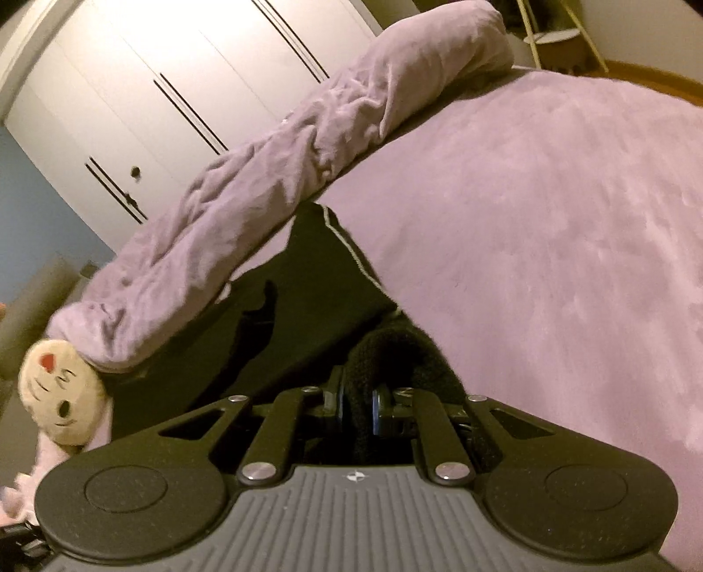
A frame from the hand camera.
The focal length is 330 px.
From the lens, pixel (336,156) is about 541 mm away.
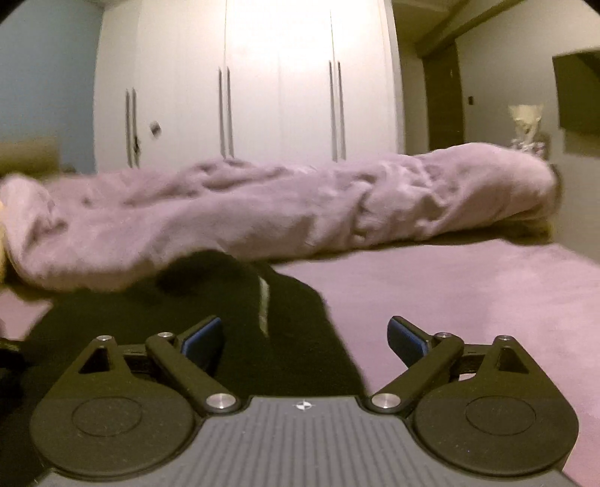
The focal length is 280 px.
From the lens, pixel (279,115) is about 1805 mm away.
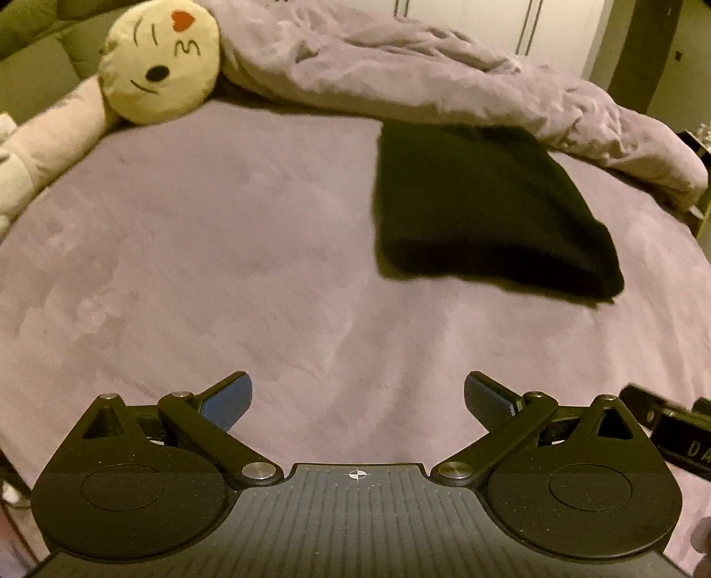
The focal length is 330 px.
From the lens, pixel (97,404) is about 73 mm away.
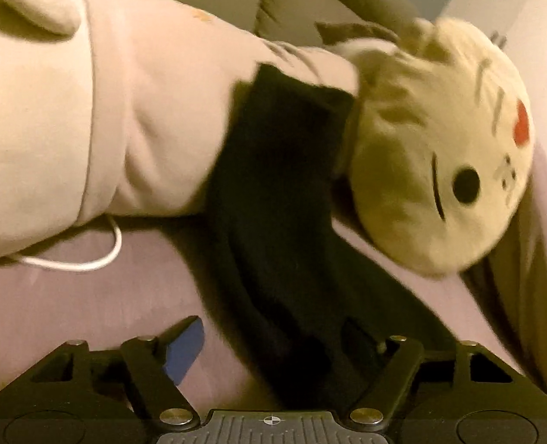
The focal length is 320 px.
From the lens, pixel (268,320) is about 148 mm away.
